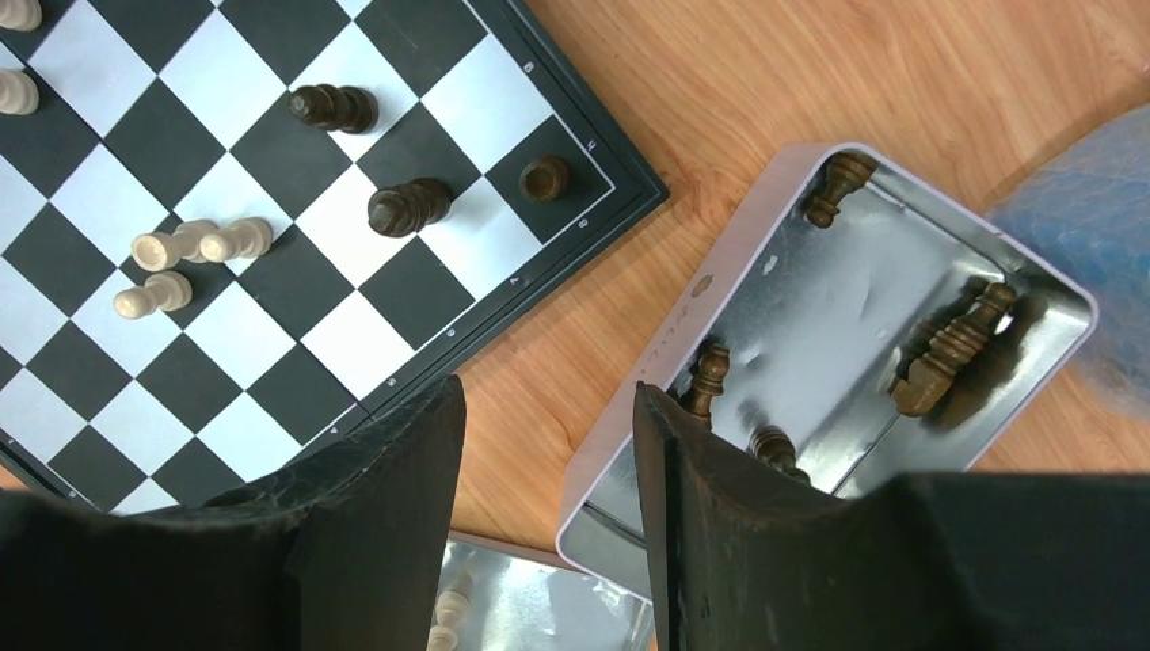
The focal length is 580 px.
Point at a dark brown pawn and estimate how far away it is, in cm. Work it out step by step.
Pixel: (408, 206)
Opposite edges: (403, 184), (416, 231)
Apparent span = √((416 − 403)² + (231 − 184)²) = 49 px
Actual span ≈ 1.6 cm
Distance from the camera = focal length × actual span ÷ apparent span = 580 × 1.6 ÷ 49 = 18.9 cm
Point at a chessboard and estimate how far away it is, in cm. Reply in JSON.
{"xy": [162, 406], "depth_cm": 25.9}
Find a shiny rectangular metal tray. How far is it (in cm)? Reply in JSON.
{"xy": [813, 297], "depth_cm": 24.7}
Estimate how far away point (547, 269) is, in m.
0.232
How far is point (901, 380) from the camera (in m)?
0.255
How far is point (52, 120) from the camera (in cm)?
22.4
